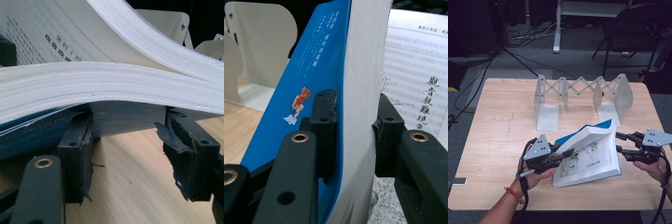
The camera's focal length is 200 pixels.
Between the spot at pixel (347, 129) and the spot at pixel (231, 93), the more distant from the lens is the spot at pixel (231, 93).
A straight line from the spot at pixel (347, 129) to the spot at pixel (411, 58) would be 15 centimetres long.
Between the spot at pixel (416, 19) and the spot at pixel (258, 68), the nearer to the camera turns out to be the spot at pixel (416, 19).
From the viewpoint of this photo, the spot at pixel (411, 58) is 20 centimetres away.
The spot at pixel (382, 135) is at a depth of 8 centimetres.
